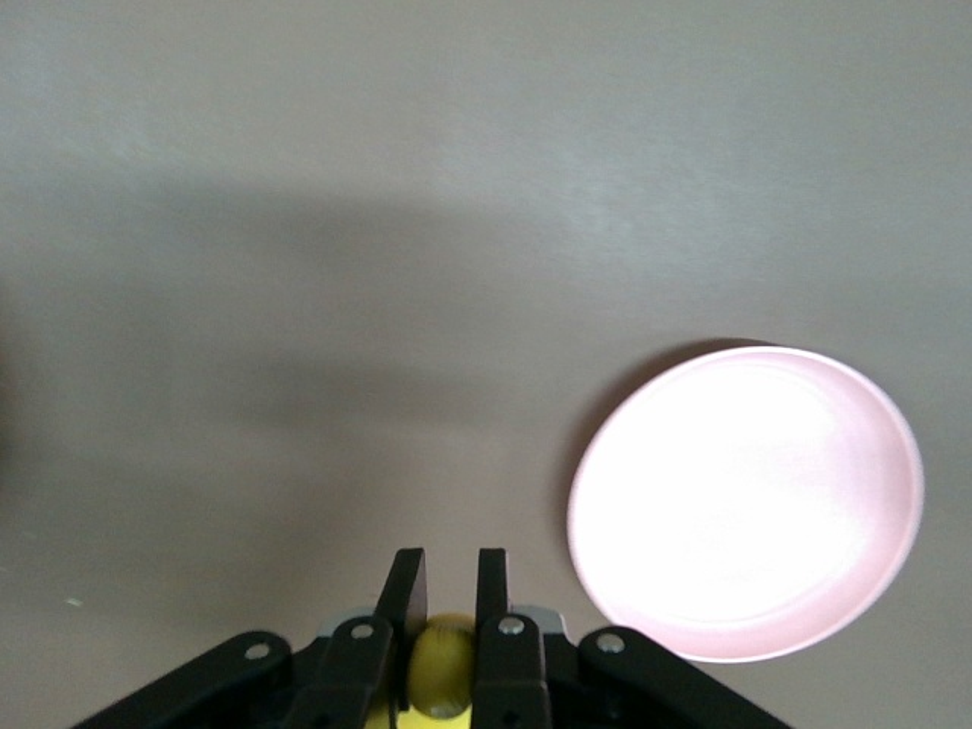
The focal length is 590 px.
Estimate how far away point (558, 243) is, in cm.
31.4
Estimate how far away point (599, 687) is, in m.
0.104
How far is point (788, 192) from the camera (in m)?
0.307
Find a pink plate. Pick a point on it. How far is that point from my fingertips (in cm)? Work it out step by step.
Where the fingertips would meet: pixel (451, 581), depth ≈ 16.4 cm
Pink plate: pixel (744, 517), depth ≈ 34.4 cm
Forward = object depth - fingertip depth = 34.4 - 16.4 = 18.0 cm
Right of the fingertips ≈ 16.1 cm
Down from the fingertips ≈ 2.9 cm
Straight-line distance = sqrt(forward^2 + right^2 + down^2) = sqrt(18.0^2 + 16.1^2 + 2.9^2) = 24.3 cm
